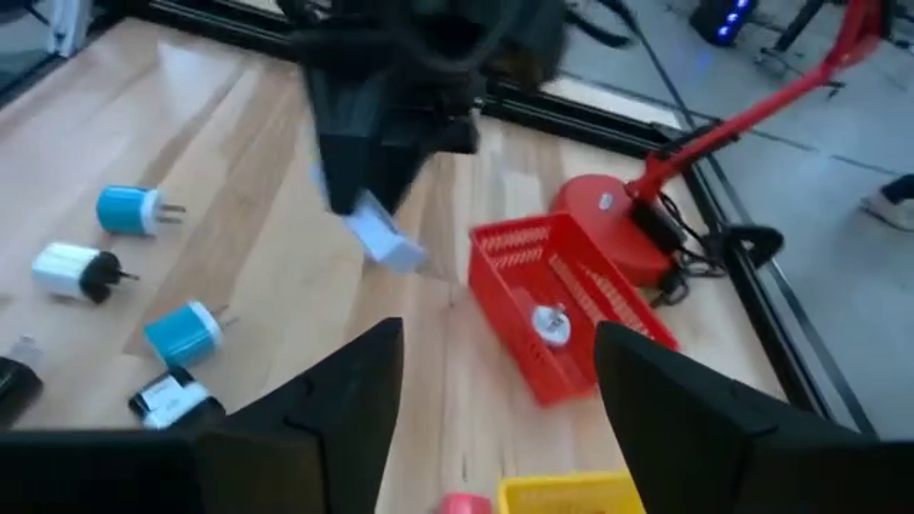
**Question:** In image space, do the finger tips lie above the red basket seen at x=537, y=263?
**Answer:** No.

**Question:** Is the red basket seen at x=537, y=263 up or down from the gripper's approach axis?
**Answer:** Down.

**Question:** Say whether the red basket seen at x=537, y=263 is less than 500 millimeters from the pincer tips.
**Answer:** Yes.

